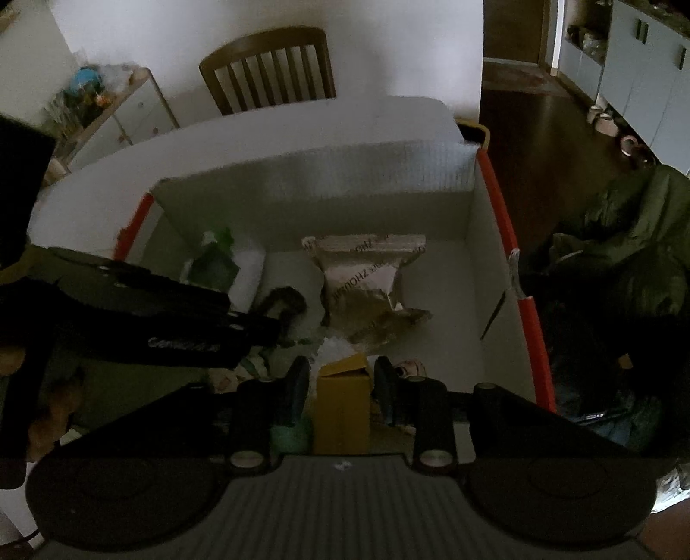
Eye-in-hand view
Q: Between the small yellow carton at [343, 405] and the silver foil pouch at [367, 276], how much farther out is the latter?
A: 59 millimeters
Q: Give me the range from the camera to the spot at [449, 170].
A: 210 millimeters
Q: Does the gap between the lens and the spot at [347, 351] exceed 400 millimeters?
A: no
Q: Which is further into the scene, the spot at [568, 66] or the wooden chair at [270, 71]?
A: the spot at [568, 66]
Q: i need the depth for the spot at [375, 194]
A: 237 millimeters
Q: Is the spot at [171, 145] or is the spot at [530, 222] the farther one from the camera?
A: the spot at [530, 222]
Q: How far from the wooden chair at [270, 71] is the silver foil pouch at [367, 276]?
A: 1051 millimeters
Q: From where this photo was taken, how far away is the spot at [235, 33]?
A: 805 millimeters
